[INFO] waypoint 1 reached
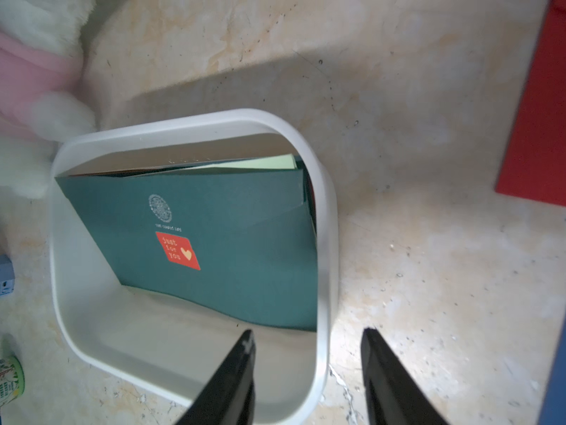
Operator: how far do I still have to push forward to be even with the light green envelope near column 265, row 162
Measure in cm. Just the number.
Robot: 5.5
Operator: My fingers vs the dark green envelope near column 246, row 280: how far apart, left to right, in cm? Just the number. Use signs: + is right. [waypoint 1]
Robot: -3.7
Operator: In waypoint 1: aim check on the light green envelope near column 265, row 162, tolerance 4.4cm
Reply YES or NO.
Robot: NO.
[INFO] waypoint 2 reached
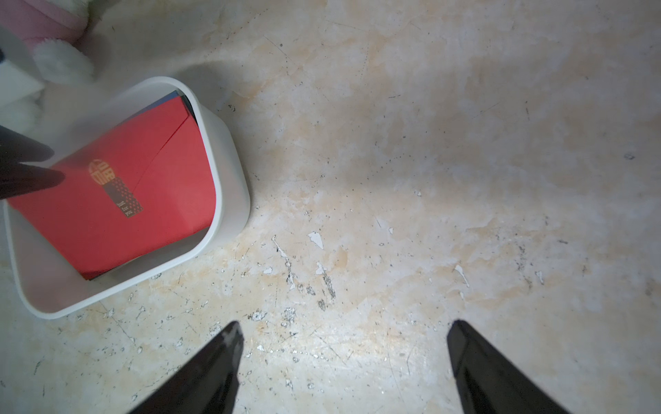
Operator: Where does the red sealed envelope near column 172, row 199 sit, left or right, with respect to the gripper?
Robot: left
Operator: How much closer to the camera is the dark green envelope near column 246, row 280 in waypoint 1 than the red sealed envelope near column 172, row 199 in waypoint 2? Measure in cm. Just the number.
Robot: 6.4
